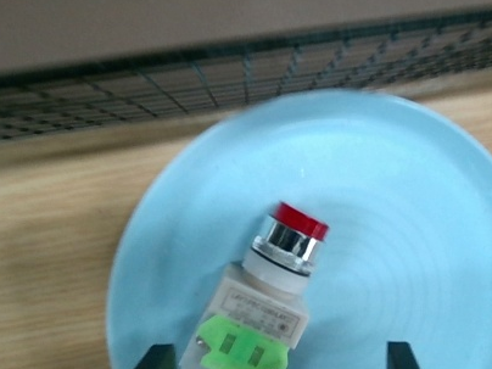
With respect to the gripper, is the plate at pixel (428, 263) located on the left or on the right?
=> right
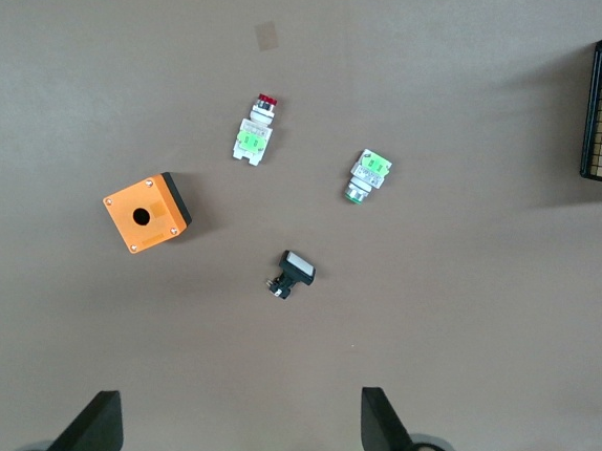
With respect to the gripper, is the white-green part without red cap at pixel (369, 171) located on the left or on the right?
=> right
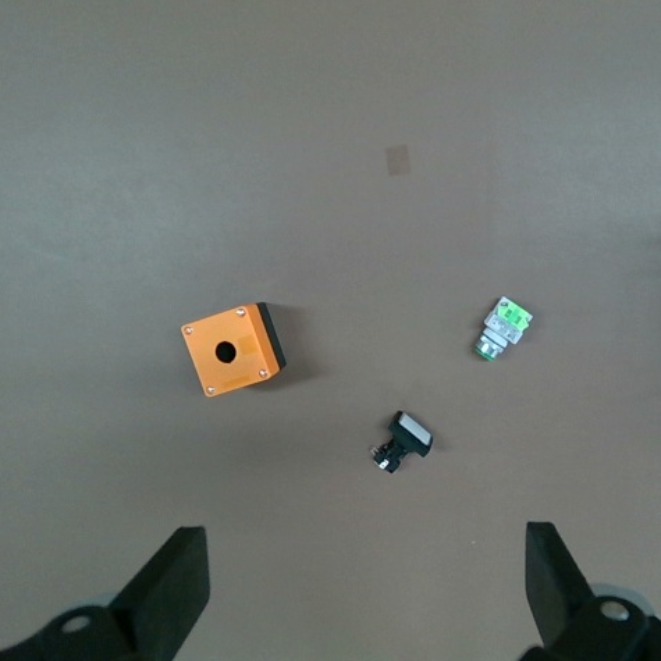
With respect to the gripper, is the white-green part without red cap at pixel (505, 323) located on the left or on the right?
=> right
